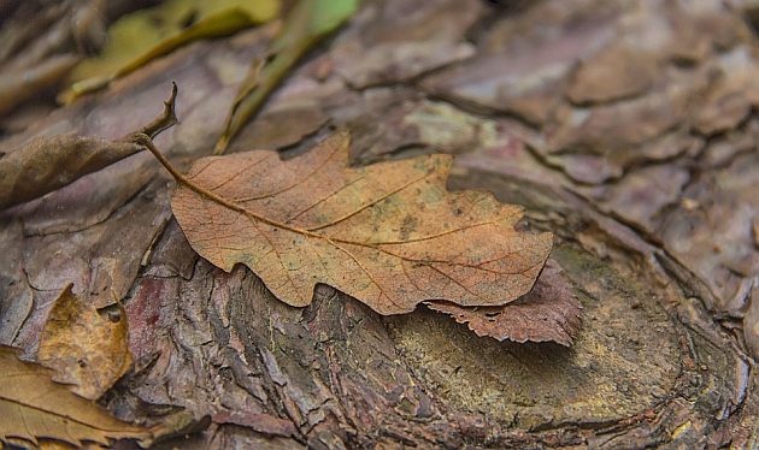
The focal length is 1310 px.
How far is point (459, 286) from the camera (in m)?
0.23
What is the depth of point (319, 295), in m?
0.23
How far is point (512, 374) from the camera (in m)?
0.22
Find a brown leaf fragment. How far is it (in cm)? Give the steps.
Pixel: (358, 228)
Edges: (174, 199), (546, 256)
Apparent size = √((546 - 174)² + (256 - 199)²) = 376 px
Physical size ≈ 6.8 cm
Depth = focal length · physical size / apparent size = 1310 · 6.8 / 376 = 23.7 cm
